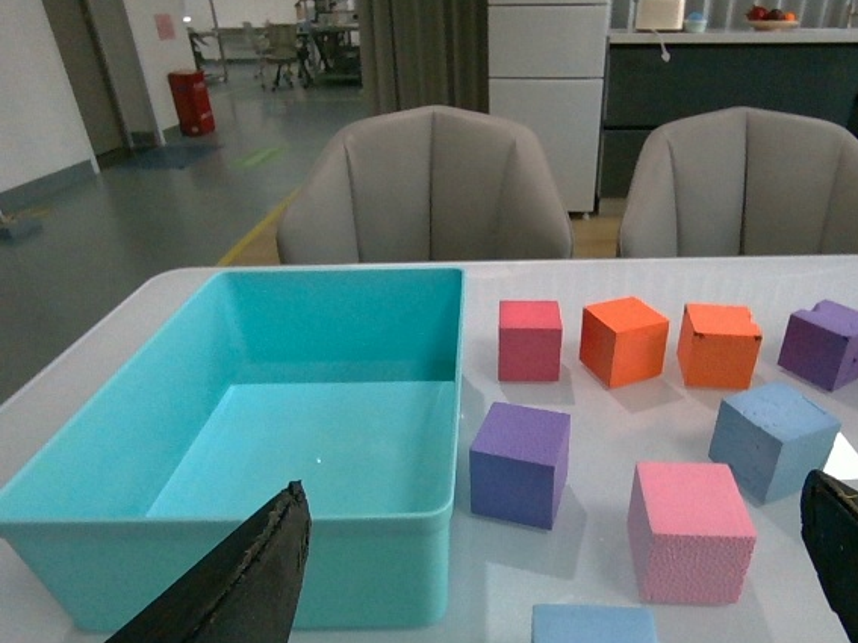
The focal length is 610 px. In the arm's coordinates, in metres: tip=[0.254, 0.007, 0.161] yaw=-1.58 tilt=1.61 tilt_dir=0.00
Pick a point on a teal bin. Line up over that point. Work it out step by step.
Teal bin: at (380, 571)
Where the gripper would land: below the image
Offset right in the image ≈ -0.057 m
Offset up in the image ≈ 0.149 m
Image right, in the arm's axes = (cos(yaw), sin(yaw)) = (cos(-1.58), sin(-1.58)) = (-0.009, -1.000)
Image up, in the arm's axes = (-sin(yaw), cos(yaw)) = (1.000, -0.009)
Move = offset right × image right + offset up × image up = -0.057 × (-0.009, -1.000) + 0.149 × (1.000, -0.009) = (0.150, 0.056) m
Target = tip + move = (0.254, 0.007) + (0.150, 0.056) = (0.404, 0.063) m
Length of the move = √(0.150² + 0.056²) = 0.160 m
Lined up to begin with (within 0.02 m)? 0.160 ≥ 0.02, so no
